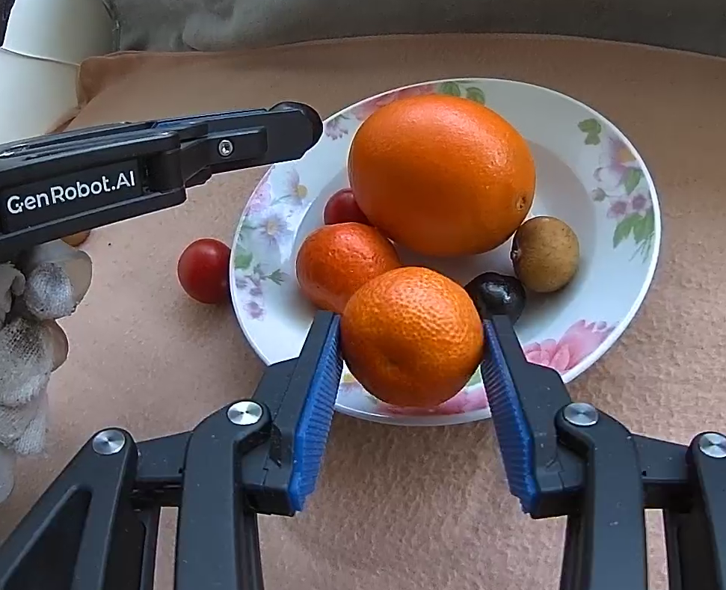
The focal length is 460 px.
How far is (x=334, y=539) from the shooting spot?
147 mm

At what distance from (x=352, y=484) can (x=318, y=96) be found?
25.2cm

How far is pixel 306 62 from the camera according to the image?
0.33 meters

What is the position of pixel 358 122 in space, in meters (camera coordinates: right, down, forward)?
(-0.003, -0.090, 0.231)

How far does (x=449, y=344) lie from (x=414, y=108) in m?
0.10

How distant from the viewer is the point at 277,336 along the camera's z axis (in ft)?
0.57

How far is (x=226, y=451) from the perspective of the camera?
74mm

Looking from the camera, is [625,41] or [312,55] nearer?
[625,41]

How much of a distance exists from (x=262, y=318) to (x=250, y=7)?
27.6cm

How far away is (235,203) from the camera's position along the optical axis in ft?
0.87

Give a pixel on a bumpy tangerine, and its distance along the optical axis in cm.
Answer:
[412,336], 10.5 cm

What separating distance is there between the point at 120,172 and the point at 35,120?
481mm

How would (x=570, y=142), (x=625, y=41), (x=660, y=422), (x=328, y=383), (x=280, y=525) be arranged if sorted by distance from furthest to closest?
(x=625, y=41)
(x=570, y=142)
(x=280, y=525)
(x=660, y=422)
(x=328, y=383)

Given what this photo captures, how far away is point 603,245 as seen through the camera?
0.16 meters

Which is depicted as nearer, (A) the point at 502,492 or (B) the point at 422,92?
(A) the point at 502,492

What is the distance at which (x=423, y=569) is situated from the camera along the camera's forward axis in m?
0.13

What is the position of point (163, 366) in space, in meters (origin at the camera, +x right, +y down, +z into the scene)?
(-0.098, 0.038, 0.211)

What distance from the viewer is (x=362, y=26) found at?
284 mm
